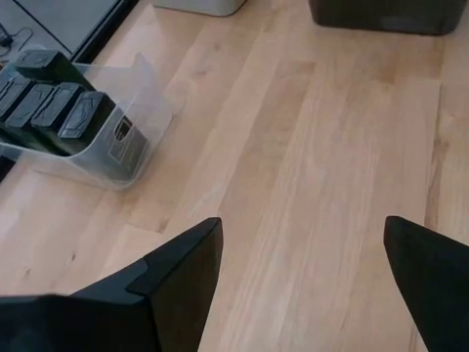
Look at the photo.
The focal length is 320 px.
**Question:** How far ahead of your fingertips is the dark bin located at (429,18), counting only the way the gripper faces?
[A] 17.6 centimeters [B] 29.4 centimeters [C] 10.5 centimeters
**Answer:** [B]

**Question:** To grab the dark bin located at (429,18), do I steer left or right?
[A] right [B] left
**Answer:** [A]

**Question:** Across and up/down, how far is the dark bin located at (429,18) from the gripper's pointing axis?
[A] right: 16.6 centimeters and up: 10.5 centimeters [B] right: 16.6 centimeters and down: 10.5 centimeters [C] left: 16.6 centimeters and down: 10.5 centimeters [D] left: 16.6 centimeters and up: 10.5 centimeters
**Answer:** [A]

